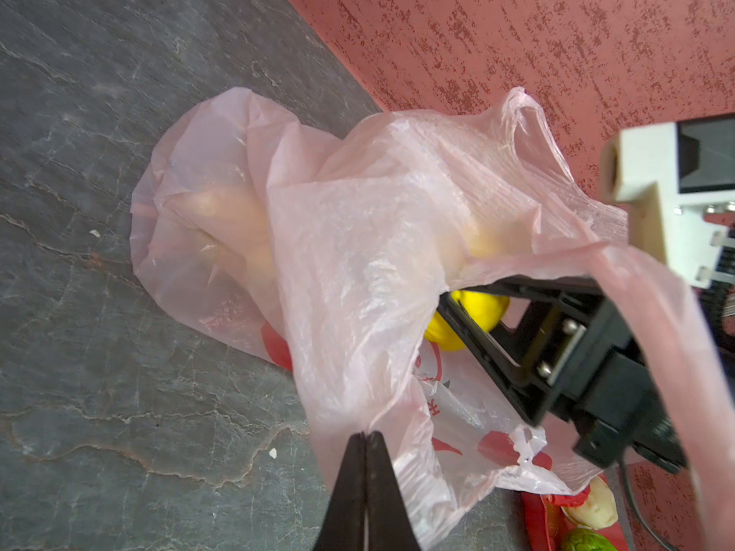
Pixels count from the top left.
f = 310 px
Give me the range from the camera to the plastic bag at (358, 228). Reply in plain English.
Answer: Roughly 0.106 metres from the viewpoint.
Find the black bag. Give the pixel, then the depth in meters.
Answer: I don't see a black bag.
